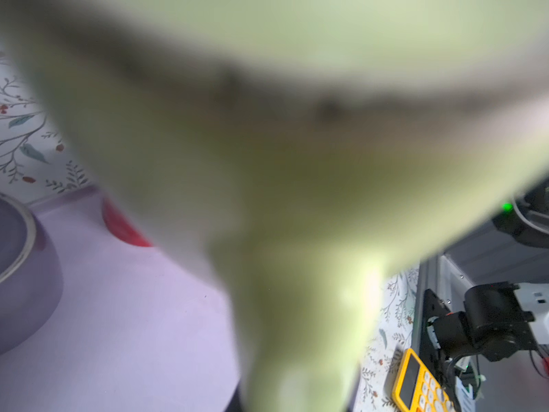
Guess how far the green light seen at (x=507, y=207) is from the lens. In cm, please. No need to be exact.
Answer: 23 cm.
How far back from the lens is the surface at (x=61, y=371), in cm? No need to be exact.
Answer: 19 cm.
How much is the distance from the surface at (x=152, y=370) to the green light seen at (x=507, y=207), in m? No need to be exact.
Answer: 0.38 m.
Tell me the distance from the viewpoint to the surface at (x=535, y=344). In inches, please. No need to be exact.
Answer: 12 in.
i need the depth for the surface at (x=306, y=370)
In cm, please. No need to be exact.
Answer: 7 cm.
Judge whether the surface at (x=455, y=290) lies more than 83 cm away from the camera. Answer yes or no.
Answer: No.
